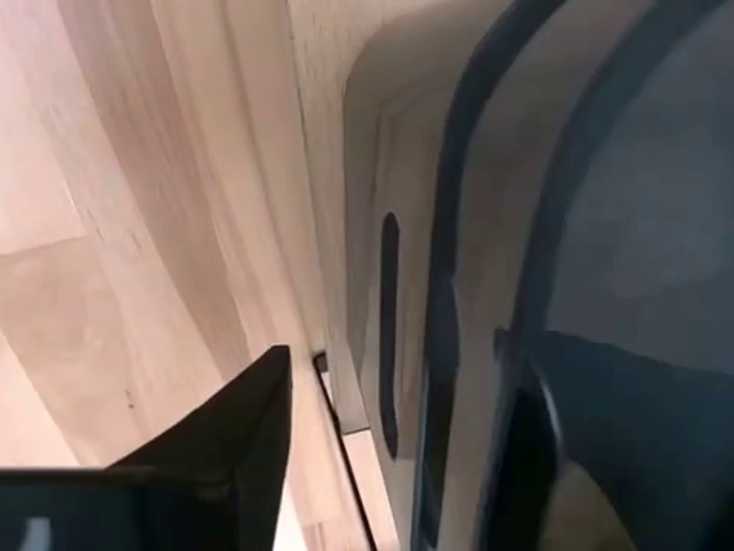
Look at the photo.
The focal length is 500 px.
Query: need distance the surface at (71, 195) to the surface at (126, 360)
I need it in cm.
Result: 7.7
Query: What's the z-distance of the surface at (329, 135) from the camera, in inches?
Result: 6.9
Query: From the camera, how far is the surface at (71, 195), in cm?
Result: 17.6
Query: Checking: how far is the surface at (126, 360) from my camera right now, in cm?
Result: 21.1
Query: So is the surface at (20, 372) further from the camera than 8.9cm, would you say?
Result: yes
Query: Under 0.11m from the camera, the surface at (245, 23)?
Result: no
